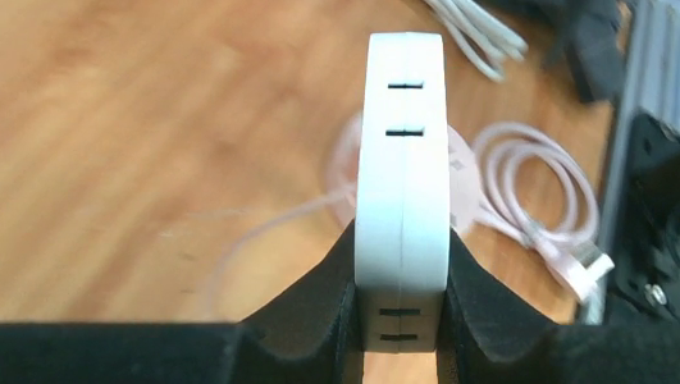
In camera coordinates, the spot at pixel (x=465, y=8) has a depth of 16.8 inches.
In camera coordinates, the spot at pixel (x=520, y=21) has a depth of 19.3 inches.
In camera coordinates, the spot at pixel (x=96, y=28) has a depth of 13.8 inches.
